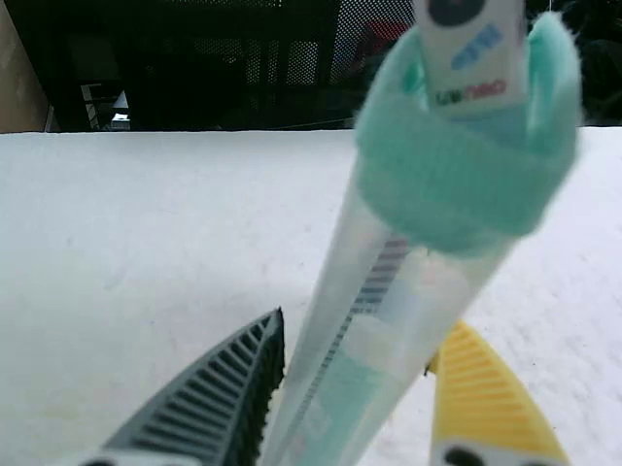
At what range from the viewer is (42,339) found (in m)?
0.269

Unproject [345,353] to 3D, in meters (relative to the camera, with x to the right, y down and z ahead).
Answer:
(0.008, 0.027, 0.099)

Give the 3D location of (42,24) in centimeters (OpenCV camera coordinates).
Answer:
(-80.3, -61.9, 130.2)

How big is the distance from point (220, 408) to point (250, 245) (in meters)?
0.266

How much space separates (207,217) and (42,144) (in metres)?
0.196

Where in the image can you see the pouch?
[427, 180]

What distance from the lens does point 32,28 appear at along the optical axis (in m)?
1.251

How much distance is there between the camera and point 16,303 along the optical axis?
0.287 metres

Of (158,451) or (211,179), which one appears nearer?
(158,451)

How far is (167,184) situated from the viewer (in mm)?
401

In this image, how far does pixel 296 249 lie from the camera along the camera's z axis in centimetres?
35.5

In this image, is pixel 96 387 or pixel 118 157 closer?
pixel 96 387

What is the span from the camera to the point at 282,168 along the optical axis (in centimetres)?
44.4

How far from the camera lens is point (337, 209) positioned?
0.403 m

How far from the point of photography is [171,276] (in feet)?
1.048

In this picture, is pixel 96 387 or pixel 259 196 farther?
pixel 259 196

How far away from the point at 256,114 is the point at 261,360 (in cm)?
57.5

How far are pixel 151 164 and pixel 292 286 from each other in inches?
7.95
